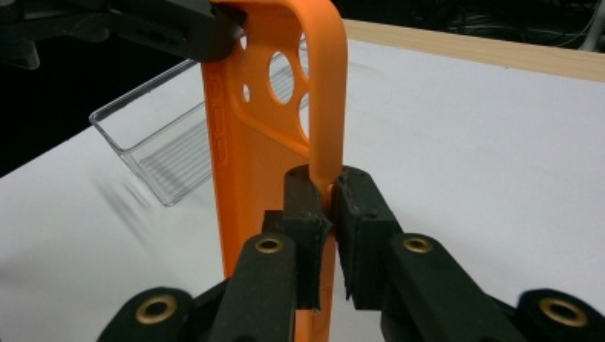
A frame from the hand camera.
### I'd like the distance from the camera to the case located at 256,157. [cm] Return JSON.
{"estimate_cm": 13.9}

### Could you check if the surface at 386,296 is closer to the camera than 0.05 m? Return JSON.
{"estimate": false}

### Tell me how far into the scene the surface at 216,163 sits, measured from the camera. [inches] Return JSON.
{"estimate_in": 5.9}

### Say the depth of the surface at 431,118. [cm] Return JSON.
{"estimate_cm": 32.7}

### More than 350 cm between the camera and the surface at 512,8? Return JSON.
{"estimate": false}

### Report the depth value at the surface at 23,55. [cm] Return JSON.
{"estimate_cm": 9.2}

